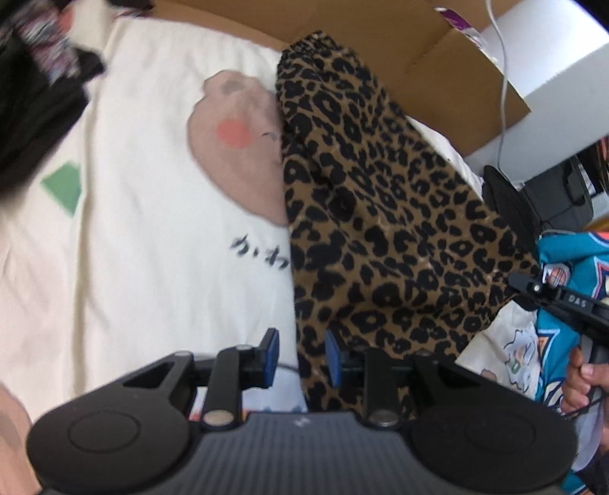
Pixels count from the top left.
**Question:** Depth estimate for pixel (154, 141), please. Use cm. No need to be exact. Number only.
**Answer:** 19

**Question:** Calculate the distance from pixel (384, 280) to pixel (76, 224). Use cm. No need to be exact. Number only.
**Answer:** 23

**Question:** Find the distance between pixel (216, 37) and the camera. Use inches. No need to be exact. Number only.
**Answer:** 10

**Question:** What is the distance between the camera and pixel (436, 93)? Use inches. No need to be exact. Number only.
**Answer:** 16

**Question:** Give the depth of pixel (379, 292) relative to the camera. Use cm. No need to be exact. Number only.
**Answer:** 21

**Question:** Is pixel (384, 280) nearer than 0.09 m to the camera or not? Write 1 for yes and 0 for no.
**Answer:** 0

